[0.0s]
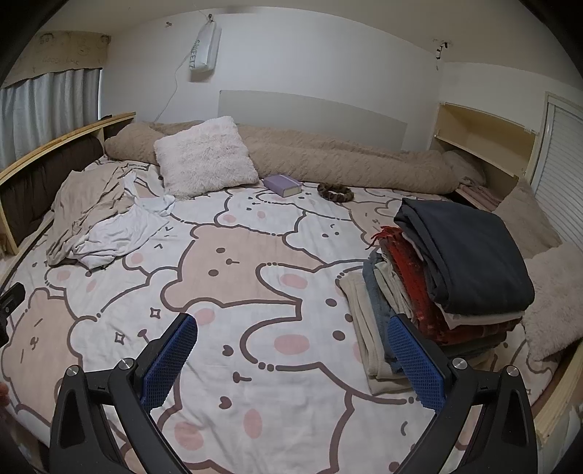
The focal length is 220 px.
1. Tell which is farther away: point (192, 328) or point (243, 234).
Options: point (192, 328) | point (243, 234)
point (243, 234)
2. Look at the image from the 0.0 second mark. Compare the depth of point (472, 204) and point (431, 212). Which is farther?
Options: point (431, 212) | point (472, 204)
point (472, 204)
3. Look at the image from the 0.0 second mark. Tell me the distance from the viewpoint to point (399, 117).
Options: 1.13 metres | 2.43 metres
1.13 metres
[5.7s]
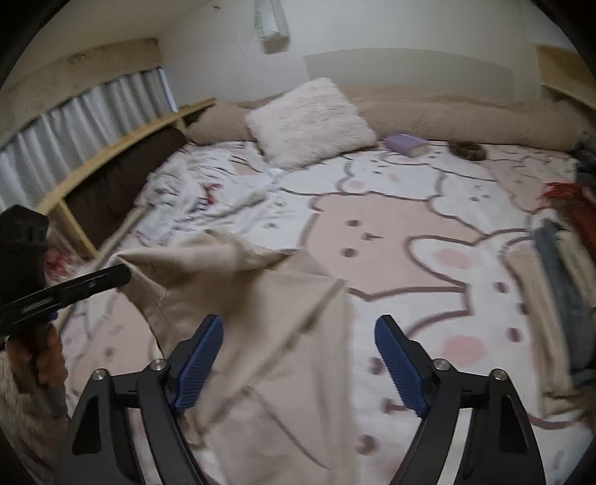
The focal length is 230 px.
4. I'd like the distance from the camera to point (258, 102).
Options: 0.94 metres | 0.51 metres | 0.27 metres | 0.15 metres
0.94 metres
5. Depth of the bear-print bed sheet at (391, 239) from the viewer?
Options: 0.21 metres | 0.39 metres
0.39 metres
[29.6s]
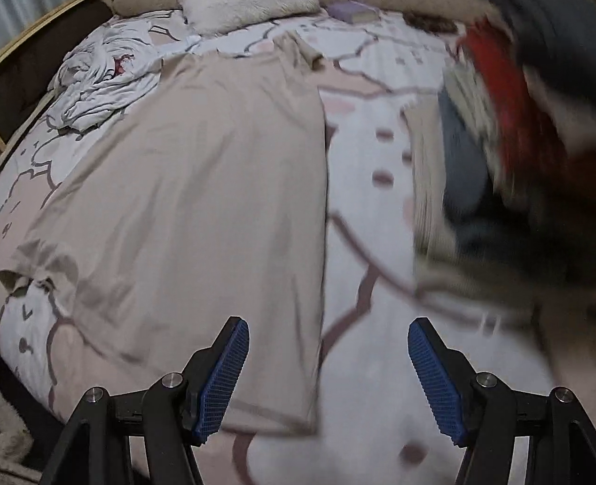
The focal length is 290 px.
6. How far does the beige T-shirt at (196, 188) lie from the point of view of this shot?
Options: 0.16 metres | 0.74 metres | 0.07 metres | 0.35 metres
0.35 metres
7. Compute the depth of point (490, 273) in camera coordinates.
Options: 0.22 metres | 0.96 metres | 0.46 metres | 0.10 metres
0.22 metres
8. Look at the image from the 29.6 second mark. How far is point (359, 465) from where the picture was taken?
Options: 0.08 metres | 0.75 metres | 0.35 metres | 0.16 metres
0.16 metres
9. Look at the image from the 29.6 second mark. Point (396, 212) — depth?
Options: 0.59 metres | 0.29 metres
0.29 metres
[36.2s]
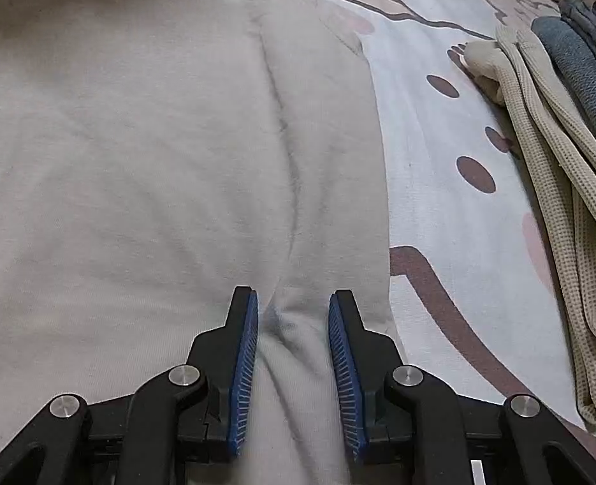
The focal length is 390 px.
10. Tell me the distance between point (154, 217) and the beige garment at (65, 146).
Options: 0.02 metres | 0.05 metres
0.05 metres
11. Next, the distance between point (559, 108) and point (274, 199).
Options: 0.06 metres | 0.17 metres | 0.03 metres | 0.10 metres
0.17 metres
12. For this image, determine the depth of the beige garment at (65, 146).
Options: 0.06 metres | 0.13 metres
0.13 metres
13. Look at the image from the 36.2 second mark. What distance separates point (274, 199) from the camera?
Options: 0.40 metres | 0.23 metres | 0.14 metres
0.14 metres
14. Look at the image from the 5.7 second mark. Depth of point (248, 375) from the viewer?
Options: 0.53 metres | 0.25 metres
0.25 metres
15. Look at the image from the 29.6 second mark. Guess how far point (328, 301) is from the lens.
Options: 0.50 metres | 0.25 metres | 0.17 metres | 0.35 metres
0.25 metres
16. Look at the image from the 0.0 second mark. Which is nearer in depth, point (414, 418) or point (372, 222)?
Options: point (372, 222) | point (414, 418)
point (414, 418)
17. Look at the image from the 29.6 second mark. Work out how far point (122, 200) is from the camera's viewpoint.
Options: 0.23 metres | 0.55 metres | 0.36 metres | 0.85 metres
0.36 metres
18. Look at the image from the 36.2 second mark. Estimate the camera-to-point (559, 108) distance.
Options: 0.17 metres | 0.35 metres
0.17 metres
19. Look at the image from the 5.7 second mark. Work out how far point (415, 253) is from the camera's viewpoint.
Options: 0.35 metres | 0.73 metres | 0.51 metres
0.35 metres
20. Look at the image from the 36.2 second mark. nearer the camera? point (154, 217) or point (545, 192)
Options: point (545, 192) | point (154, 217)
point (154, 217)
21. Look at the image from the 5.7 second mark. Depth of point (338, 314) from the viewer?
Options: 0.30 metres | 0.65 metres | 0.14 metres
0.30 metres
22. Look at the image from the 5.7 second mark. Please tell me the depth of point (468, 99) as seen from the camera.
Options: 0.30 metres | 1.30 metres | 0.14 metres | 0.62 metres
0.62 metres
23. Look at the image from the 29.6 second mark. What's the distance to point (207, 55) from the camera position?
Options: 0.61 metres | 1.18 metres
0.61 metres
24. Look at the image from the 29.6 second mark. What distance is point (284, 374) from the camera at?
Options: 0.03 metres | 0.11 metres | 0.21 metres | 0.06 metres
0.21 metres
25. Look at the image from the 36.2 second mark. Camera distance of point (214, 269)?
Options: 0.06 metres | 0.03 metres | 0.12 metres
0.12 metres
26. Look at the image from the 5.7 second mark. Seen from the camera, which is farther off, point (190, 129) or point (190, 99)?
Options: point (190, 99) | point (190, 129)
point (190, 99)
